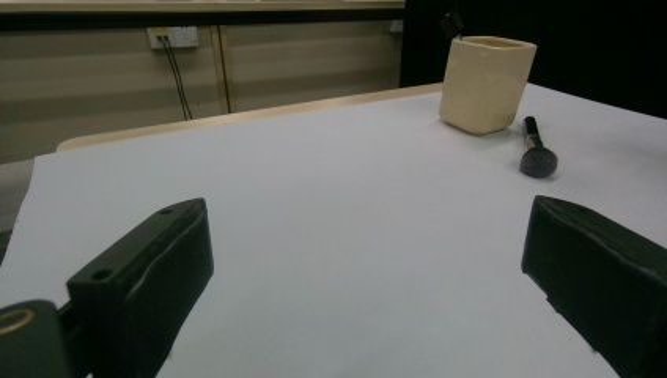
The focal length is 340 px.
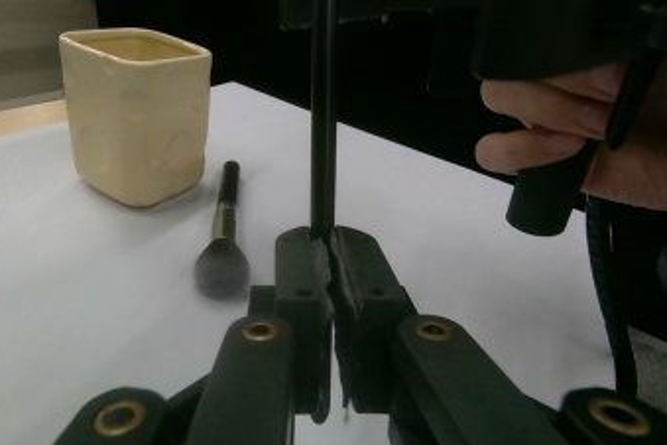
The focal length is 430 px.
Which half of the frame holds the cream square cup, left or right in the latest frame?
left
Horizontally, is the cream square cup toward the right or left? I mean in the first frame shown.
right
